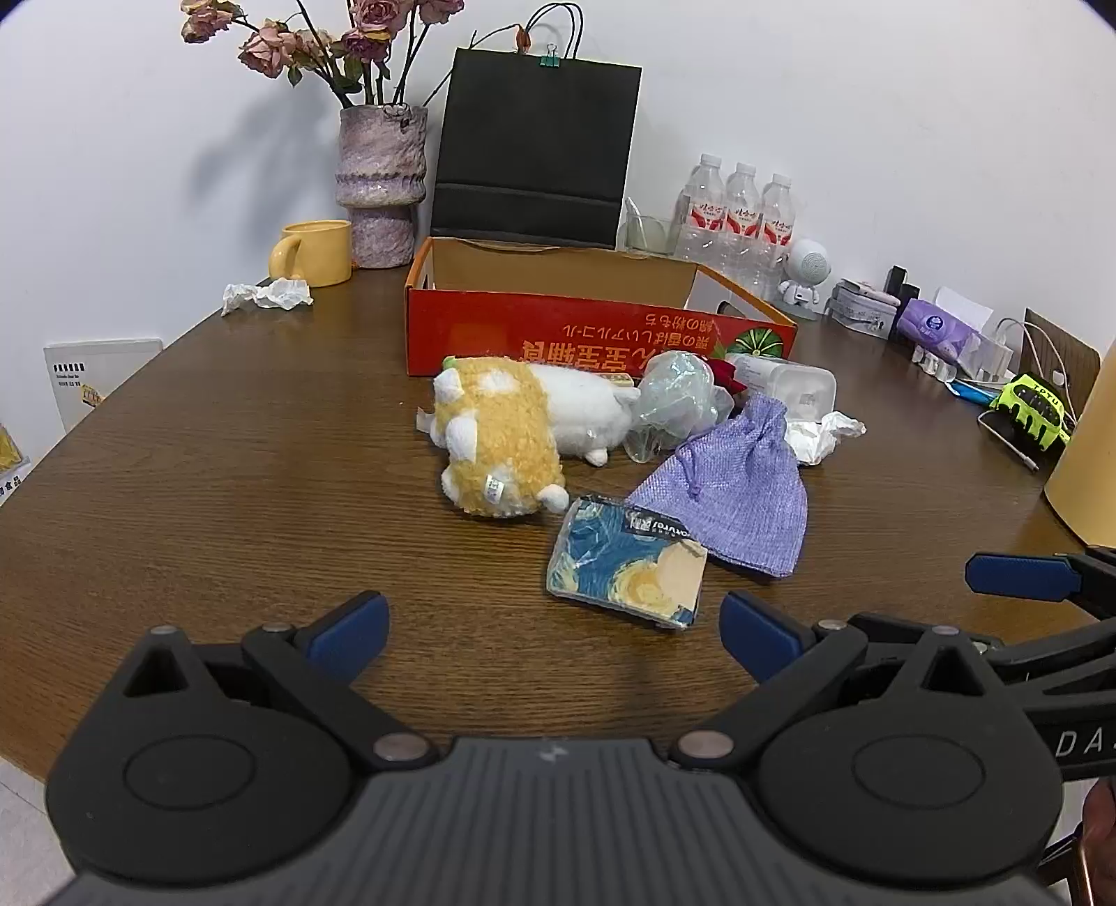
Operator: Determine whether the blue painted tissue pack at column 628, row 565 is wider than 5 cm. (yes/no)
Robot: yes
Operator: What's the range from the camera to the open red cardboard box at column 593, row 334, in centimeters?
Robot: 38.8 cm
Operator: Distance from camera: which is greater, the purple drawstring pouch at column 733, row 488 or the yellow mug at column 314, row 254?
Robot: the yellow mug
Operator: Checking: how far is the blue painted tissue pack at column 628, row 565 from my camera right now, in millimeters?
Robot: 220 mm
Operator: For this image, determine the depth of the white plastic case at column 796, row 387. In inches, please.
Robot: 13.7 in
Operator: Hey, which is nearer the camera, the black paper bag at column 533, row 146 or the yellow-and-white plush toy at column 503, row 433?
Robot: the yellow-and-white plush toy
